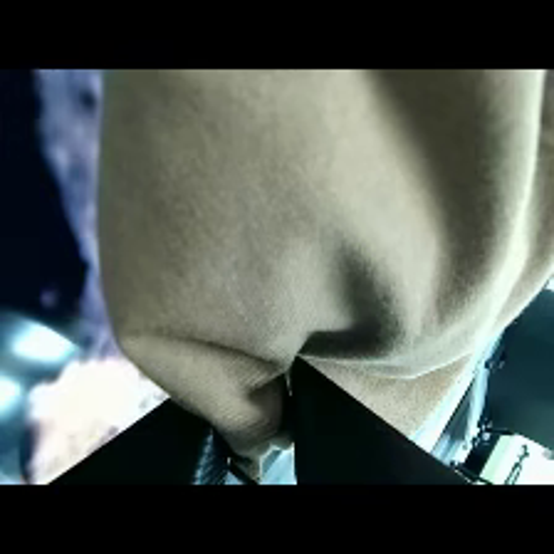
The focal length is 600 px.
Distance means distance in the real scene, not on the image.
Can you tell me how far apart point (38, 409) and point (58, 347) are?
0.049 ft

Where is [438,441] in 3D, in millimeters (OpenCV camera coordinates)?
(141, 121, 463)

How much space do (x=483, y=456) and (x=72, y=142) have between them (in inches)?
26.72

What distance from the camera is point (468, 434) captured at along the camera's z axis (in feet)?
1.764

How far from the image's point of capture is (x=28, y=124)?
0.336 feet

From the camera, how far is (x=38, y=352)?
124 mm

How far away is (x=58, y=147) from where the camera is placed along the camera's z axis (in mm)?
109

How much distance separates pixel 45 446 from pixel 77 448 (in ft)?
0.034

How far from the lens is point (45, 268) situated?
11.7 centimetres

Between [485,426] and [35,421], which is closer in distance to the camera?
[35,421]

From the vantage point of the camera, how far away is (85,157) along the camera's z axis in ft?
0.374

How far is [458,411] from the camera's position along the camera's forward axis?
18.91 inches

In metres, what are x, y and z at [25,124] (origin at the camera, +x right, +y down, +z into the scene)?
(-0.040, -0.028, 0.102)

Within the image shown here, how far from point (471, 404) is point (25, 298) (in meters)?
0.452

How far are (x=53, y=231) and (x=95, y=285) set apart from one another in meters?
0.017

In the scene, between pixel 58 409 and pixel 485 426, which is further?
pixel 485 426

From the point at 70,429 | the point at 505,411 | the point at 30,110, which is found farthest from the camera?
the point at 505,411

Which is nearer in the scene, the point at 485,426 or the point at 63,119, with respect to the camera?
the point at 63,119

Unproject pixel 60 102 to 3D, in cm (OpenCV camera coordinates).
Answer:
(-3.5, -3.3, 10.6)

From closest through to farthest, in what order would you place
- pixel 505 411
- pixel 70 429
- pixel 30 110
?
1. pixel 30 110
2. pixel 70 429
3. pixel 505 411

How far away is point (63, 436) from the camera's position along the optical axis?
0.139 metres

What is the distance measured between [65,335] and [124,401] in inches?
1.24

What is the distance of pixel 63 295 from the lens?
0.123m
